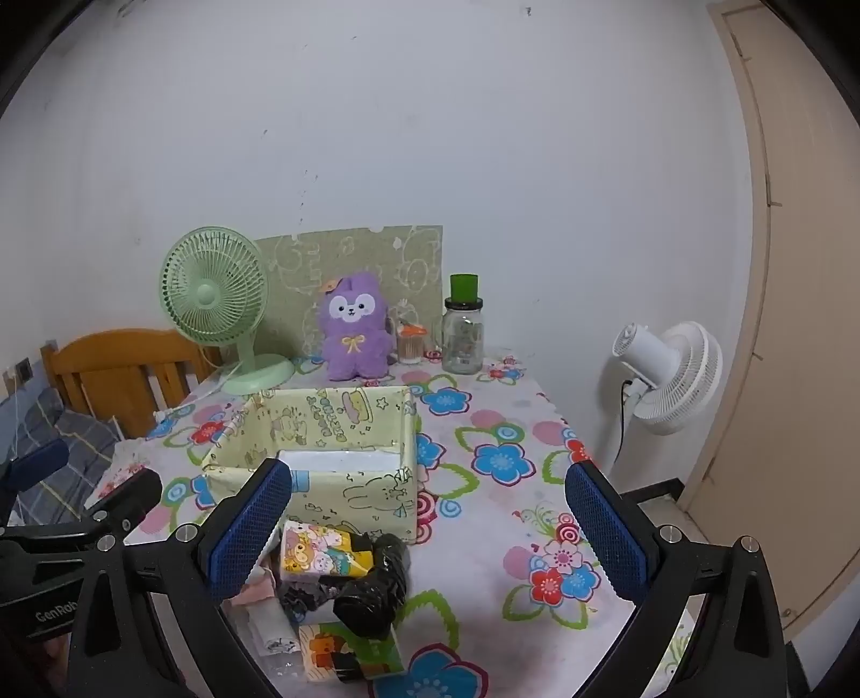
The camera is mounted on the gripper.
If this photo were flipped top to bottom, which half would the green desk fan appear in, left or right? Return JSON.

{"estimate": "left"}

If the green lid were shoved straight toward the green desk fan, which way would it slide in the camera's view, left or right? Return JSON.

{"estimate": "left"}

